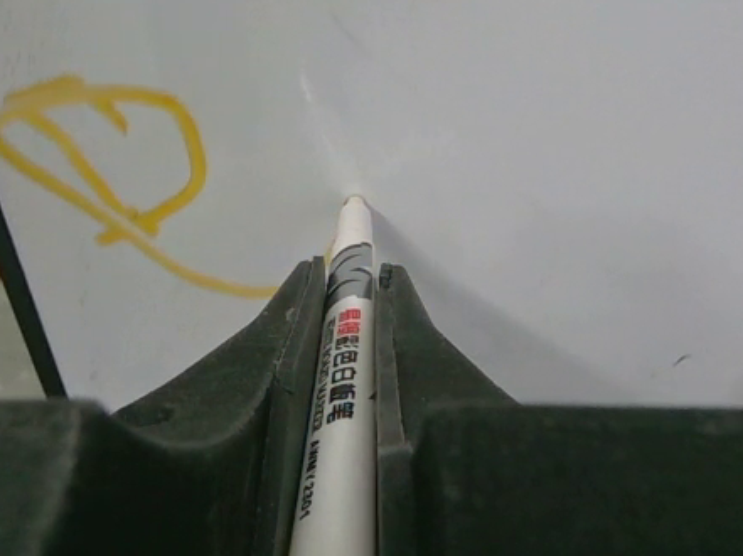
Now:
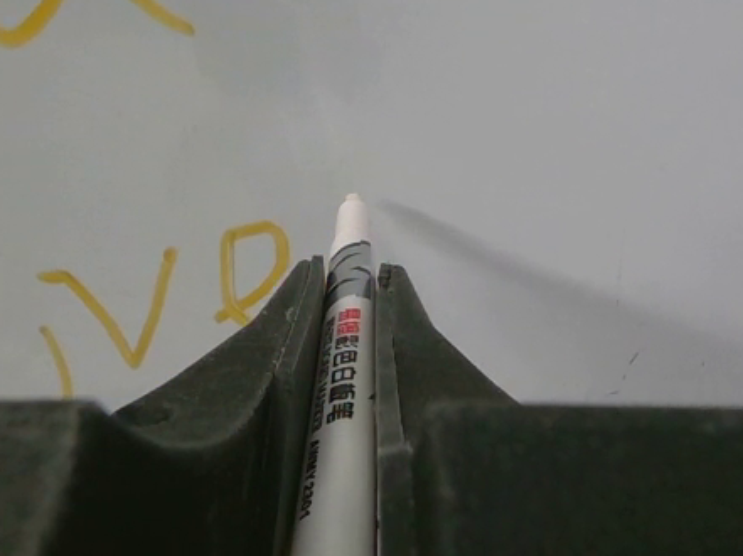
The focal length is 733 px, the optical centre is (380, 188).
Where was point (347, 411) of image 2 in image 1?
moved
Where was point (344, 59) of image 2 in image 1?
out of view
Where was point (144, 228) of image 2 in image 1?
[531, 30]
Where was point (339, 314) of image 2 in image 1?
moved
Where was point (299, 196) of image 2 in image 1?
[689, 25]
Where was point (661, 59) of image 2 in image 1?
out of view
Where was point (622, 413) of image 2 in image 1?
on the gripper
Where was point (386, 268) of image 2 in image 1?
on the gripper
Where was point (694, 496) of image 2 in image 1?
on the gripper
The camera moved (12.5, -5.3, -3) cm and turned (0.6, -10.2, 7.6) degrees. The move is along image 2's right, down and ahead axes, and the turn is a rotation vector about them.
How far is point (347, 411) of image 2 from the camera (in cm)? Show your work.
Match in image 1: it moved, so can't triangulate
Depth by eye ≈ 10.0 cm
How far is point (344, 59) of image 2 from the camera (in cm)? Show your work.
Match in image 1: out of view, so can't triangulate
Depth by eye ≈ 18.0 cm
